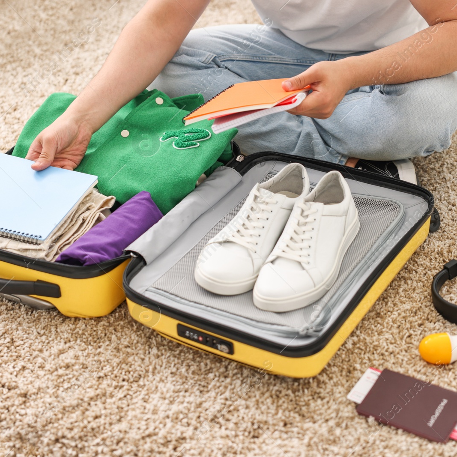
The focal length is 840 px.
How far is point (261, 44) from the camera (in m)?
1.651
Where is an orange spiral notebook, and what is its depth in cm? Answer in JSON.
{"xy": [246, 103], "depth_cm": 125.8}
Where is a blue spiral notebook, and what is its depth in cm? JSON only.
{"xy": [18, 200], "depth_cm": 134.6}
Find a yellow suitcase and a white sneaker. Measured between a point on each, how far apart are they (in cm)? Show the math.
Yellow suitcase: at (238, 315), depth: about 119.3 cm
White sneaker: at (309, 248), depth: about 123.6 cm
Difference in the image plane: about 14.1 cm
Depth difference = 123.6 - 119.3 = 4.3 cm
Total distance = sqrt(difference in the image plane^2 + depth difference^2) = sqrt(14.1^2 + 4.3^2) = 14.7 cm
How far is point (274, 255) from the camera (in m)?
1.229
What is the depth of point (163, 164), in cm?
142.4
